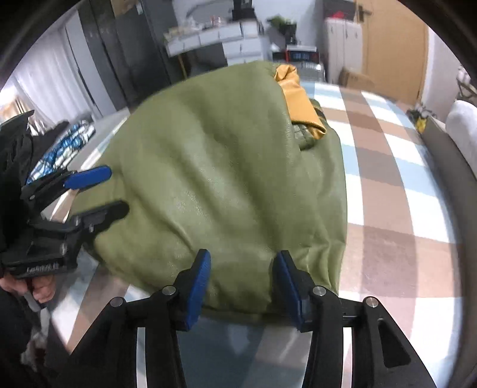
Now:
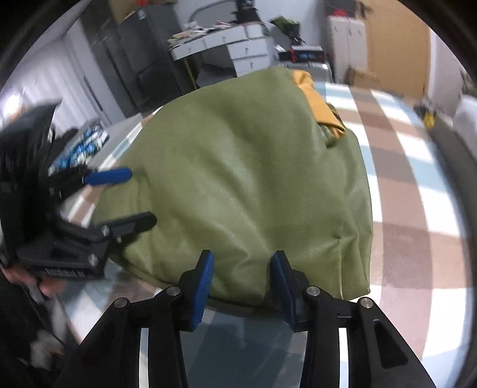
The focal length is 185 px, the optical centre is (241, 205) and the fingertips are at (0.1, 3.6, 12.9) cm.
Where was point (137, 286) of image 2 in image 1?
[112, 283]
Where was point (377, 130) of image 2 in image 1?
[365, 131]
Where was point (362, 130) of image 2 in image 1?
[349, 130]
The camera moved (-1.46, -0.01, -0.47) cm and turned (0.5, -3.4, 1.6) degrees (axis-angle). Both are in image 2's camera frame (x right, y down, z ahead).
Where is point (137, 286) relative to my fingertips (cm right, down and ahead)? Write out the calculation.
Same point in image 1: (112, 283)
Lens distortion: too large to triangulate
Estimated depth ≈ 14.8 cm
Right of the camera ≈ -10.3 cm
Down from the camera ≈ 7.9 cm
Offset = (right, down, depth) - fingertips = (-10.3, 7.9, 14.8) - (0.1, 3.6, 12.9) = (-10.4, 4.3, 1.9) cm
If I closed now, would that point be between the fingertips? no
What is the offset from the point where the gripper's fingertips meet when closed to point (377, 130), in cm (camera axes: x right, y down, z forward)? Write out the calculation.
Same point in image 1: (365, 131)
Lens distortion: too large to triangulate
Estimated depth ≈ 20.8 cm
Right of the camera ≈ 20.6 cm
Down from the camera ≈ -11.3 cm
Offset = (right, down, depth) - fingertips = (20.6, -11.3, 20.8) - (0.1, 3.6, 12.9) = (20.5, -14.9, 7.9) cm
If I closed now, would that point be between the fingertips? no
